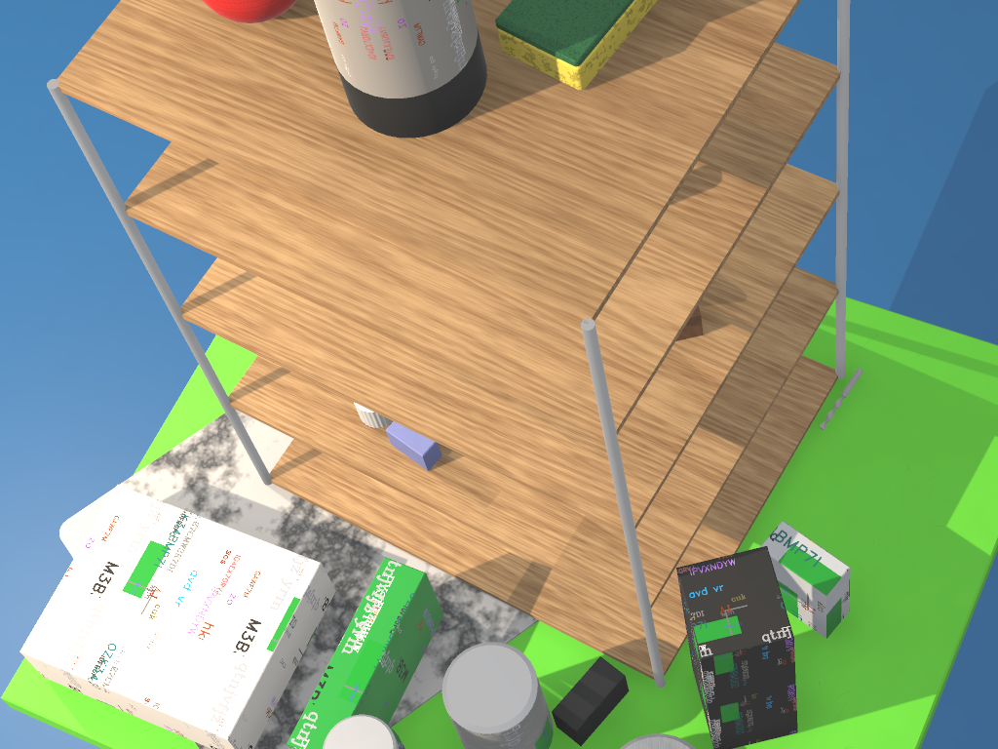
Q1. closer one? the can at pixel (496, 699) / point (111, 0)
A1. the can at pixel (496, 699)

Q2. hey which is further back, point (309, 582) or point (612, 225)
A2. point (309, 582)

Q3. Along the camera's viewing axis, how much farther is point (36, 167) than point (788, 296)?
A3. 4.5 feet

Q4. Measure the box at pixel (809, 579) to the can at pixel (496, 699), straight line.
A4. 0.9 feet

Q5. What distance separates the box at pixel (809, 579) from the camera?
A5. 5.2 feet

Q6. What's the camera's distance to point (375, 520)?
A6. 5.7 feet

